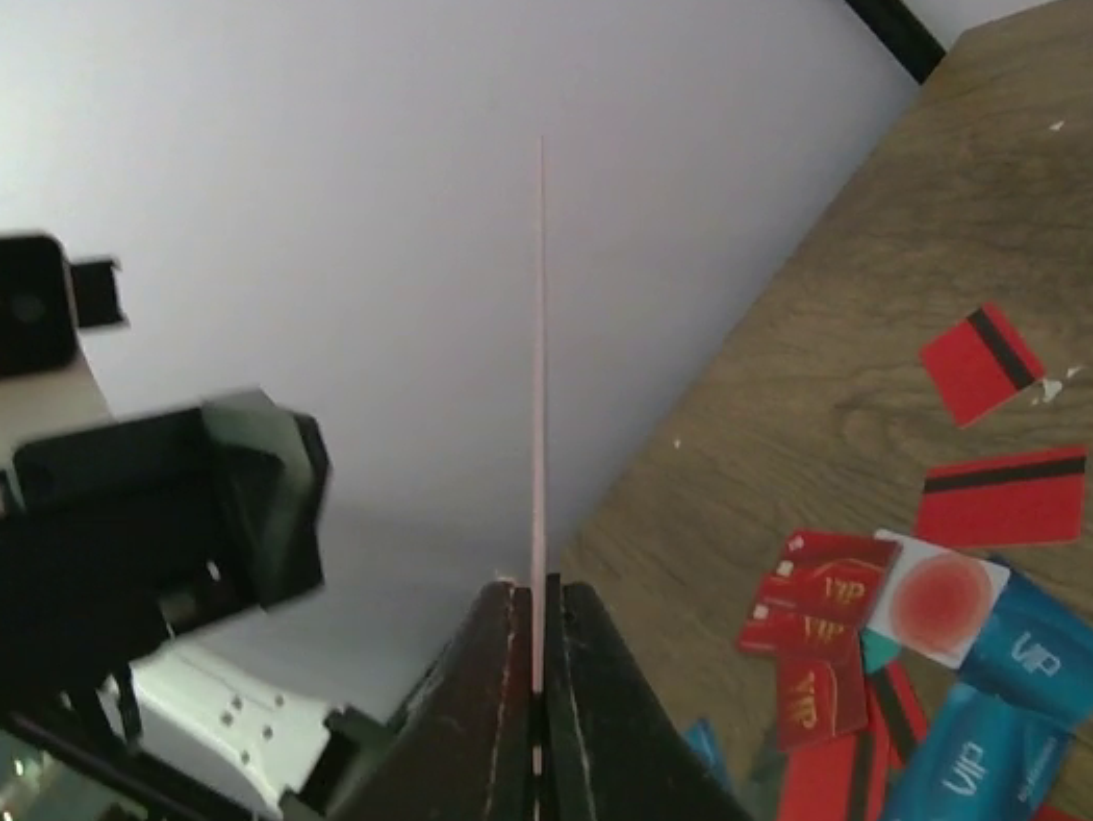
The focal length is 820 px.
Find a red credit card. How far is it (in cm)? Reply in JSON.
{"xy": [1023, 496], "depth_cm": 39.7}
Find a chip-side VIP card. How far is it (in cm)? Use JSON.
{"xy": [987, 763], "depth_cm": 32.8}
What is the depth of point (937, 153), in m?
0.678
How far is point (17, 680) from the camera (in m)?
0.201
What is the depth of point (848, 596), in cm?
44.1
